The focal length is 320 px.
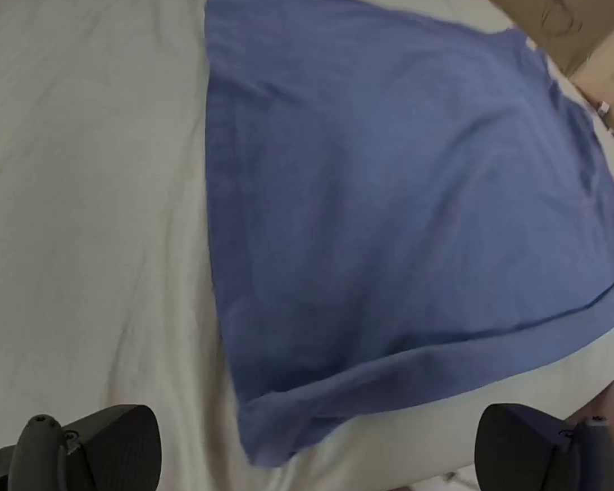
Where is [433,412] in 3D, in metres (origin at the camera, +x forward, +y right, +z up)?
(0.160, 0.074, -0.097)

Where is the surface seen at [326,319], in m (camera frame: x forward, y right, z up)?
(0.166, 0.010, -0.039)

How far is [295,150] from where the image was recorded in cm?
20.6

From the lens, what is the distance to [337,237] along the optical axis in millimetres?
187

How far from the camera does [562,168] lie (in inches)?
12.47

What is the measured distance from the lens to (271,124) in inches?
8.27

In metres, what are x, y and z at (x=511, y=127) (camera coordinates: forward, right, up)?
(0.308, 0.236, 0.141)

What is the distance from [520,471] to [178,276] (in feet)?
0.53

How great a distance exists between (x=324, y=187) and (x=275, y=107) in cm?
7.5

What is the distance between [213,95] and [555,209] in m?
0.34

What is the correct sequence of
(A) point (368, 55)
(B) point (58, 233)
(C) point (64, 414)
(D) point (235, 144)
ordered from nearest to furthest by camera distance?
(C) point (64, 414)
(B) point (58, 233)
(D) point (235, 144)
(A) point (368, 55)

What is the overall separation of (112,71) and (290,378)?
0.852 feet

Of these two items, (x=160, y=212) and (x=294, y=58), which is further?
(x=294, y=58)

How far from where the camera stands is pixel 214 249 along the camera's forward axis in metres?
0.17

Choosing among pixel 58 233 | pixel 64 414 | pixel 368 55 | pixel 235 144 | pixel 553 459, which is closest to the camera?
pixel 553 459

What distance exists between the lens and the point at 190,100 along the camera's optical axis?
204mm

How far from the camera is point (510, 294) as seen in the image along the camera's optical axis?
0.21 metres

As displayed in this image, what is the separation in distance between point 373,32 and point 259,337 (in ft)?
1.13

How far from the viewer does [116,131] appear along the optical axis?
181 mm

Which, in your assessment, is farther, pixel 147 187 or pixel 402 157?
pixel 402 157

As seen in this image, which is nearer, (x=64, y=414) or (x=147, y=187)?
(x=64, y=414)

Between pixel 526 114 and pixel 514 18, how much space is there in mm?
691

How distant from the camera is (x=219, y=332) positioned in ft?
0.49
